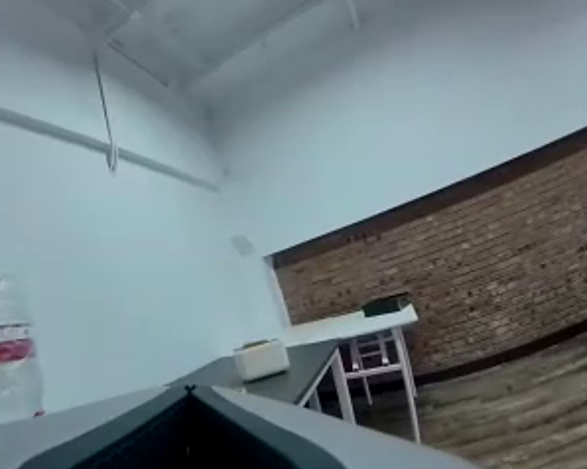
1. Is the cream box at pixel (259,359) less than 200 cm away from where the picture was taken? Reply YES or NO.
YES
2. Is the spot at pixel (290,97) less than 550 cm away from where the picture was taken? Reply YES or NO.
YES
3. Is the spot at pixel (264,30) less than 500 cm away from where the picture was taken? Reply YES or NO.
YES
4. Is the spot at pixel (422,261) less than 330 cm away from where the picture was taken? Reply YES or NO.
YES
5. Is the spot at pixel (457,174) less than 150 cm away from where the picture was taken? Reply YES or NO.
NO
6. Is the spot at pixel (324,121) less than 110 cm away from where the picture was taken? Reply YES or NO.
NO
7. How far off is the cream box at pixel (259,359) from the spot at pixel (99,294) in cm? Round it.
75 cm
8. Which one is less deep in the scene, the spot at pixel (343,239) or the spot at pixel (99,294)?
The spot at pixel (99,294)
